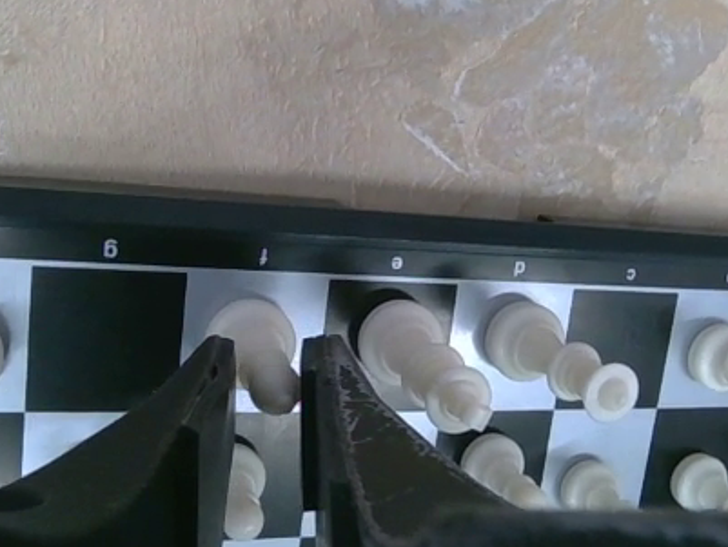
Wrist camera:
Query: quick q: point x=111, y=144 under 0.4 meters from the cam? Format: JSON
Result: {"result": true}
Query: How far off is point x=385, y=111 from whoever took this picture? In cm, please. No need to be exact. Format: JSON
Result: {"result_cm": 19}
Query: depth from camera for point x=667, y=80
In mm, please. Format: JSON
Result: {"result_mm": 210}
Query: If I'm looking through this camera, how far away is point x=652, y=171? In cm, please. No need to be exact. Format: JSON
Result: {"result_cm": 22}
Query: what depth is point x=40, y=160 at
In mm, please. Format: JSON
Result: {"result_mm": 164}
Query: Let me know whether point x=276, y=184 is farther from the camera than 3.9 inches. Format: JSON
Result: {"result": true}
